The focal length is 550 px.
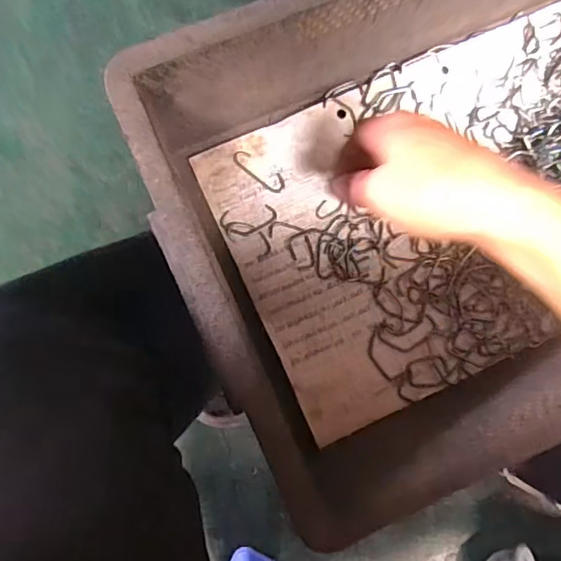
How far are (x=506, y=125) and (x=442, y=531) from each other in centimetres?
45.9

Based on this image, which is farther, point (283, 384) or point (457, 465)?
point (283, 384)

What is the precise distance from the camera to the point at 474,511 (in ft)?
2.045

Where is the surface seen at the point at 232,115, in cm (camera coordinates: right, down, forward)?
(-3.0, -10.2, 34.0)

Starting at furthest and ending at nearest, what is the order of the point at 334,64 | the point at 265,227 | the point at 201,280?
the point at 265,227
the point at 334,64
the point at 201,280

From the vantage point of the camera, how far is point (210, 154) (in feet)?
1.190

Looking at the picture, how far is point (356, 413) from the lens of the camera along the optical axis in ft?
1.167

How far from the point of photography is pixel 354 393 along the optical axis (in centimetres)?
35.7

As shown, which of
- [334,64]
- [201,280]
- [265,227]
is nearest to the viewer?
[201,280]

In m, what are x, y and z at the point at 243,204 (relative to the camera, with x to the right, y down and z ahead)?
(-0.024, -0.050, 0.365)

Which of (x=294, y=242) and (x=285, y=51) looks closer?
(x=285, y=51)

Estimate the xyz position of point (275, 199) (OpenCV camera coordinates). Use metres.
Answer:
(-0.004, -0.054, 0.367)

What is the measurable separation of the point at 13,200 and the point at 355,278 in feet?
1.438

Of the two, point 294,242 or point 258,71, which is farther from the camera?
point 294,242

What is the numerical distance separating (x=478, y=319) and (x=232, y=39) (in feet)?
0.780

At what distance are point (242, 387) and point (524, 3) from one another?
32.1cm

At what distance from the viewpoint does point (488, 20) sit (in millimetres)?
371

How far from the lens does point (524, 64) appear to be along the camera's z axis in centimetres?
38.5

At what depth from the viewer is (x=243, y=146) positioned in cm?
36.5

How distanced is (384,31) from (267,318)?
18.7cm

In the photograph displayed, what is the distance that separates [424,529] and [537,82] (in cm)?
48.2

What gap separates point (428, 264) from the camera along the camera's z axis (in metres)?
0.374

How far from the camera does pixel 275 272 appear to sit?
14.37 inches
